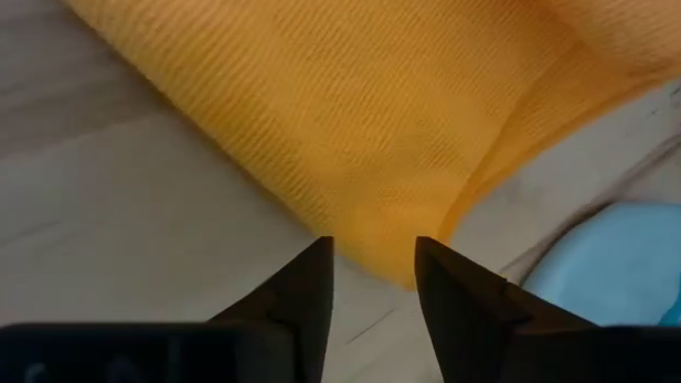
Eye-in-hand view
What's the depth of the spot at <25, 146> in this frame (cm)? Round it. 8cm
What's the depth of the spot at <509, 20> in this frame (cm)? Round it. 13cm
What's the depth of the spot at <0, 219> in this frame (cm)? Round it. 8cm
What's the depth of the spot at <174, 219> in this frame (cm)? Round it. 10cm
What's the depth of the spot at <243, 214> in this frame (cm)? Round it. 11cm
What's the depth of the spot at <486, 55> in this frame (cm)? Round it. 13cm
